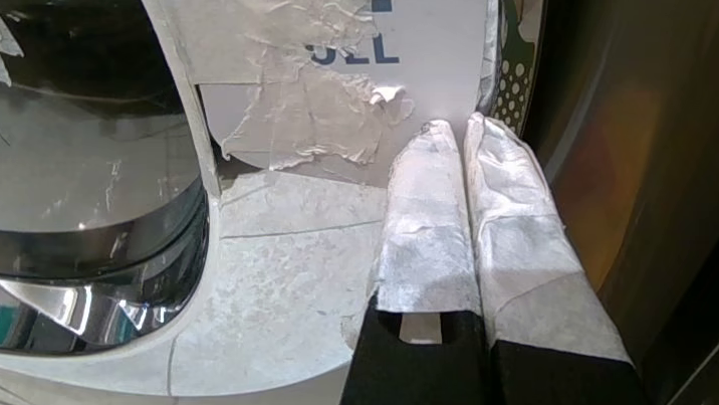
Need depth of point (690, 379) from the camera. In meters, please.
0.307 m.
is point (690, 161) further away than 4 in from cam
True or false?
True.
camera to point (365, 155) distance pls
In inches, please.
6.0 in.
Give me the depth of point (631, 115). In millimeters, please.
165 mm.
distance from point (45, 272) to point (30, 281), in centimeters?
1.0 cm.
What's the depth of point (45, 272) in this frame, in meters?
0.302 m.
